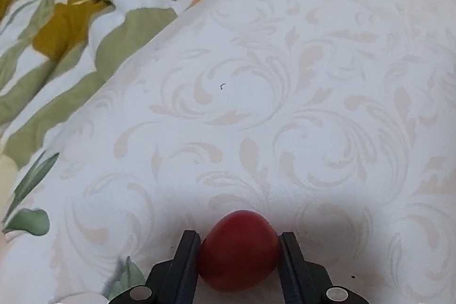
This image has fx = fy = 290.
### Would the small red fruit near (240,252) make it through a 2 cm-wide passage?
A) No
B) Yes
A) No

